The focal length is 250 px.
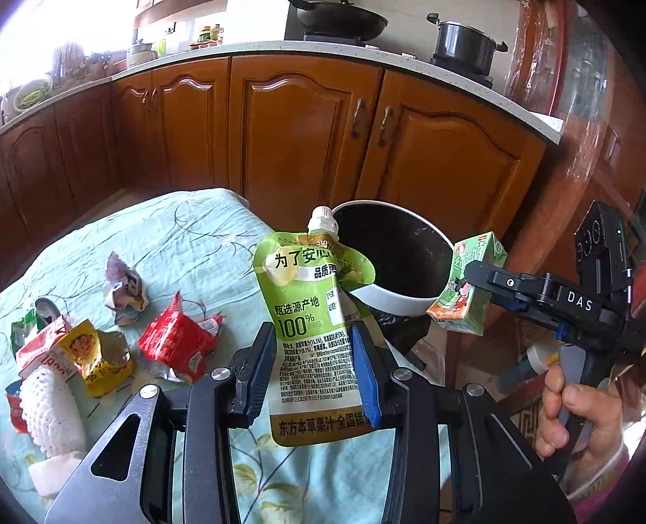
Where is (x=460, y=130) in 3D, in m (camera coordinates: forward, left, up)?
(0.452, -0.356, 0.320)

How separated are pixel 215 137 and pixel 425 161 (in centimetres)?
67.5

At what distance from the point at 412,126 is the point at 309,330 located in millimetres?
589

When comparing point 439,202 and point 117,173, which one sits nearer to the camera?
point 439,202

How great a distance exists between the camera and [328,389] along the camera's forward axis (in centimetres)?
9.8

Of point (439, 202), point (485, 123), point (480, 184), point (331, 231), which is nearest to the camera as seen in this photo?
point (331, 231)

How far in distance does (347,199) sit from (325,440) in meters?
0.677

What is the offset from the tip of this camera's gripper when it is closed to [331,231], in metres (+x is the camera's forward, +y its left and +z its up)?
(0.031, -0.014, 0.057)

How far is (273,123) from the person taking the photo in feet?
2.097

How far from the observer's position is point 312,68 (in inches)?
19.30

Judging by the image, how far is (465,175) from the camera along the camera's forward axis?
0.512 m

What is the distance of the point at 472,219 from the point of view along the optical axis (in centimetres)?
57.1

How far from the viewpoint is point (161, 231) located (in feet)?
1.026

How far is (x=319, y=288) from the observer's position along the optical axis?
0.398 ft

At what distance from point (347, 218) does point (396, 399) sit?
1.047 feet

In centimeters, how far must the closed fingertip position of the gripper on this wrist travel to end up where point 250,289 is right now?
14.7

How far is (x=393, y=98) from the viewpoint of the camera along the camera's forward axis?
0.474 metres

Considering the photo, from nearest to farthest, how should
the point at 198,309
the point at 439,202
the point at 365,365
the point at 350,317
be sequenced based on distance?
the point at 365,365 → the point at 350,317 → the point at 198,309 → the point at 439,202

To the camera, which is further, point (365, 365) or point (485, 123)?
point (485, 123)

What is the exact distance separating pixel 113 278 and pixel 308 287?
0.631ft

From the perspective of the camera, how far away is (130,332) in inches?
7.79

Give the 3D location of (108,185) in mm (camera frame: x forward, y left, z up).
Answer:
(1050, 1192, 469)

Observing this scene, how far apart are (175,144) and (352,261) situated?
1023 millimetres

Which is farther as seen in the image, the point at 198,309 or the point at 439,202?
the point at 439,202

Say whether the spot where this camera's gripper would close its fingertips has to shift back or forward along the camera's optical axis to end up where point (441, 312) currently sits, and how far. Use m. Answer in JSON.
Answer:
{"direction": "forward", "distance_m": 0.048}

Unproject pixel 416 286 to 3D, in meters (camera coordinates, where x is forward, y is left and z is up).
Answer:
(0.396, -0.180, -0.037)

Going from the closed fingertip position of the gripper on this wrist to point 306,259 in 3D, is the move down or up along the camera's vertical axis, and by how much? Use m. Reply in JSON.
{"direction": "up", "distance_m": 0.038}
